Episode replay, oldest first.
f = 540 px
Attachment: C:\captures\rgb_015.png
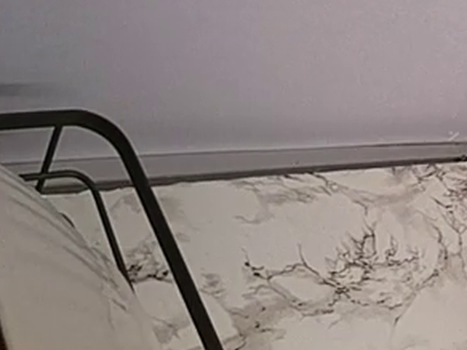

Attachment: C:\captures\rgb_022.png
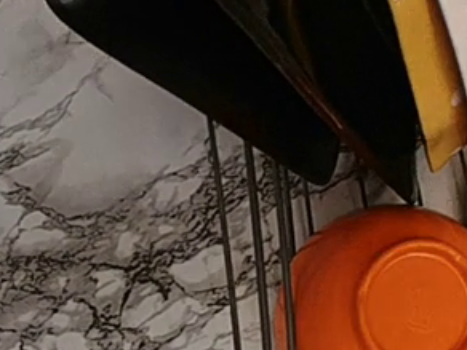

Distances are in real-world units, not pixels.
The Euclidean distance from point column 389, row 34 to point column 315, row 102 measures 1.6 inches.
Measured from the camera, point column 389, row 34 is 6.7 inches away.
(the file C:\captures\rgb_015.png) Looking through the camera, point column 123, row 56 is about 12.6 inches away.
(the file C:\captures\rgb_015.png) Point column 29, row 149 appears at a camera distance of 13.3 inches.
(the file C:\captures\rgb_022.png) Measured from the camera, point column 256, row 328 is 10.9 inches away.
